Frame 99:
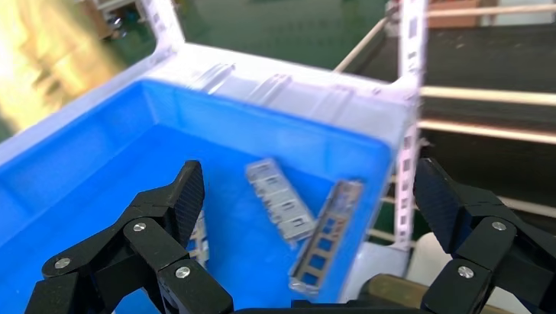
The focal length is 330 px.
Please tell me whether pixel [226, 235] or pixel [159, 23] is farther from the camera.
pixel [159, 23]

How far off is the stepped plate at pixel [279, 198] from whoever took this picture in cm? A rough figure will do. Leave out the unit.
36

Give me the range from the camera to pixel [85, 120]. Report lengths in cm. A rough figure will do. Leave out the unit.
41

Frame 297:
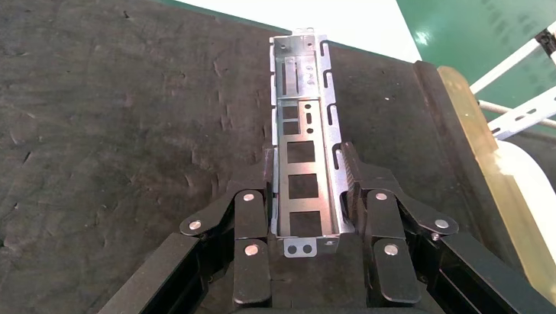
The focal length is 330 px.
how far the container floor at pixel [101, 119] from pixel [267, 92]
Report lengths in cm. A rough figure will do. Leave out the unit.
11

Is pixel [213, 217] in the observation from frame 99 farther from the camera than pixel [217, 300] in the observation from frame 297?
Yes

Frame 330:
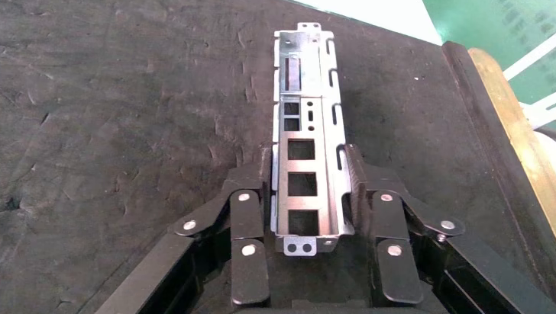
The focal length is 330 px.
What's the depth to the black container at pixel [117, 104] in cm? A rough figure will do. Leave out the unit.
17

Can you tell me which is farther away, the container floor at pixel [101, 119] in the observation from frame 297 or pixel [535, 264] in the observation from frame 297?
pixel [535, 264] in the observation from frame 297

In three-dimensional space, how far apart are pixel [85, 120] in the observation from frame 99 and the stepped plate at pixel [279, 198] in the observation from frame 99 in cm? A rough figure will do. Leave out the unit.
26

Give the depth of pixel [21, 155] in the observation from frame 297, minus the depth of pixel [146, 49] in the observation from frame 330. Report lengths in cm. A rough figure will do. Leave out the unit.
-3

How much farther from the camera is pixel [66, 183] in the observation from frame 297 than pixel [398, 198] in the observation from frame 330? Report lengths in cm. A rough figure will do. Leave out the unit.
5

